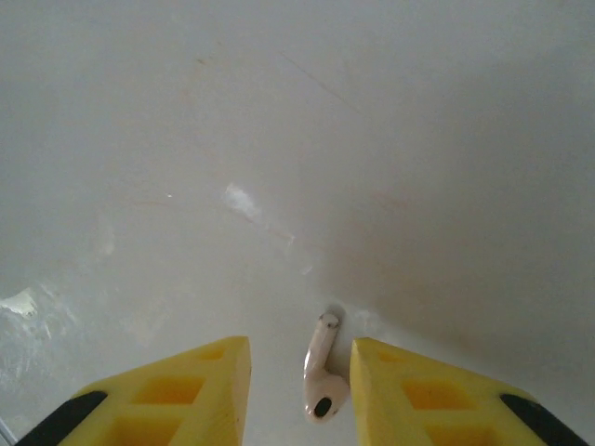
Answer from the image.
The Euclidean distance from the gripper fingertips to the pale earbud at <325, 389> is 0.026 meters.
